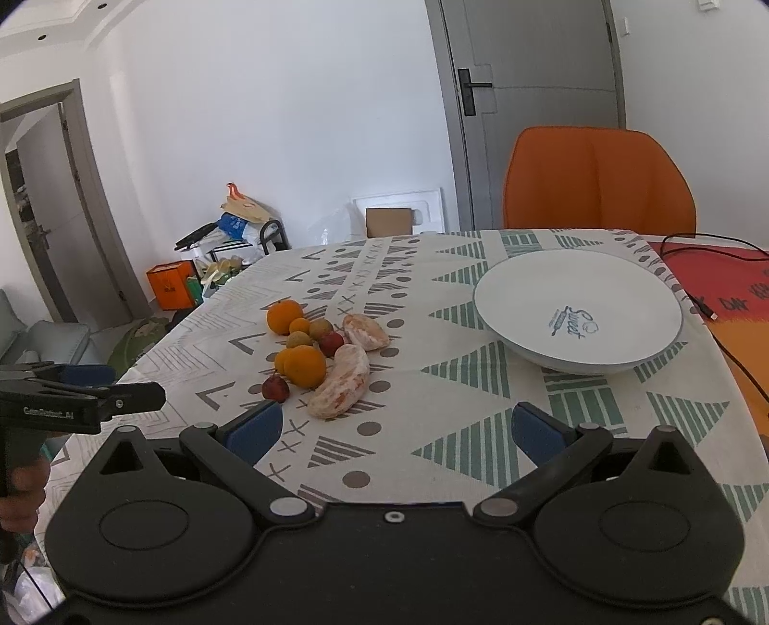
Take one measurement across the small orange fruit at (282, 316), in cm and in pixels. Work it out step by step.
Real size ≈ 4.3 cm
Edges: (272, 330), (294, 300)
Size in the image = √((294 - 272)² + (330 - 300)²) = 37 px
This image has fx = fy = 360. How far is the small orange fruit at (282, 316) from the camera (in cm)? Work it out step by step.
Distance from the camera = focal length × real size / size in the image = 360 × 4.3 / 37 = 41.8 cm
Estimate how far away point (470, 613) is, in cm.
3.4
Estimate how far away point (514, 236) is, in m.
0.536
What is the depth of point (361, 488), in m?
0.225
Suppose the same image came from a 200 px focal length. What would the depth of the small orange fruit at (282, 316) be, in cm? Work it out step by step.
Distance from the camera = focal length × real size / size in the image = 200 × 4.3 / 37 = 23.2 cm
